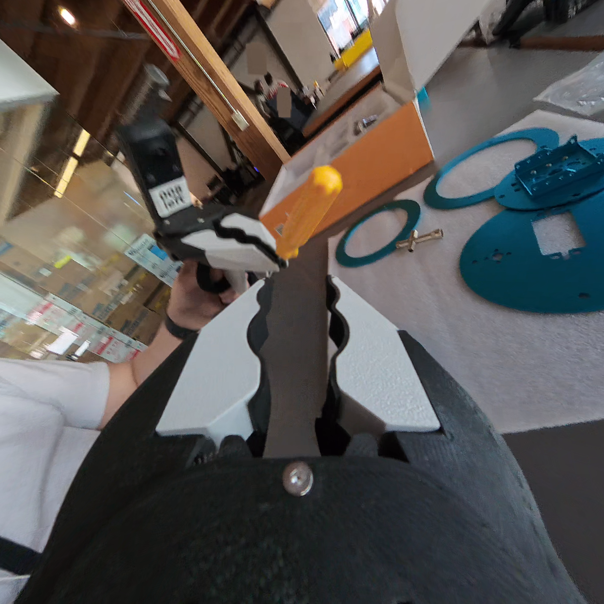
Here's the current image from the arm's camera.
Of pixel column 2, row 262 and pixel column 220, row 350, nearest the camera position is pixel column 220, row 350.
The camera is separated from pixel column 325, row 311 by 11.8 inches.
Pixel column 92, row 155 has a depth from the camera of 109.3 inches.
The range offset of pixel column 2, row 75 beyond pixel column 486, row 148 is 74.8 inches.
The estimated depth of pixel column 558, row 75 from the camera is 12.0 inches.
